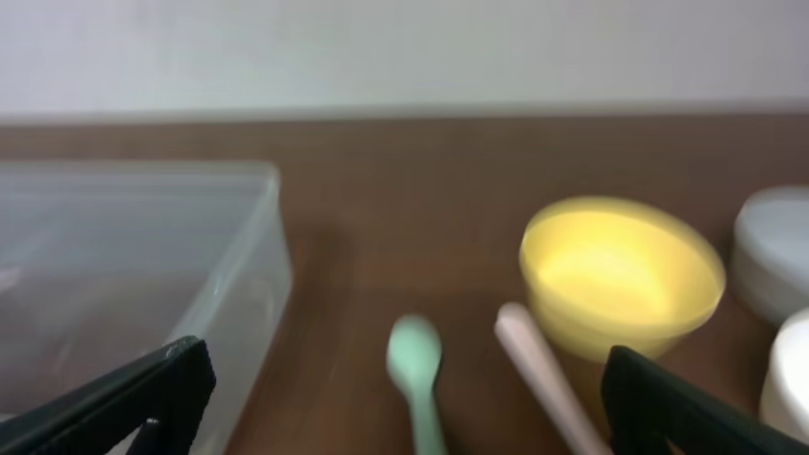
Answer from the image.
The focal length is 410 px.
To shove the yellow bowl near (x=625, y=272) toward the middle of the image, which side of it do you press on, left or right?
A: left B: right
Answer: B
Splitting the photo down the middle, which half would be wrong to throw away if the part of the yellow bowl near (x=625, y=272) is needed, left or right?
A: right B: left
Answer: A
